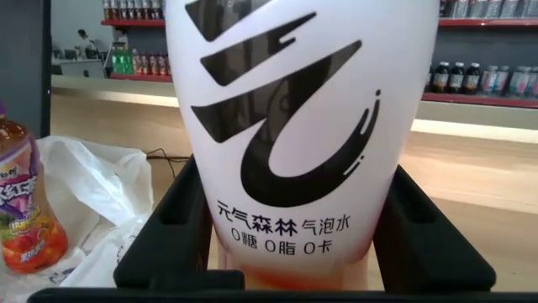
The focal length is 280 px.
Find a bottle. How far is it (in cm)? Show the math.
Pixel: (473, 71)
Endpoints: (469, 93), (474, 63)
Apparent size = sqrt((474 - 469)**2 + (93 - 63)**2) = 30 px
Physical size ~ 17.4 cm
Distance = focal length * physical size / apparent size = 280 * 17.4 / 30 = 162.4 cm
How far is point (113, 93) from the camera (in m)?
0.558
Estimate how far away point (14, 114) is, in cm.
47.1
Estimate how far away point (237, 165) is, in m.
0.067
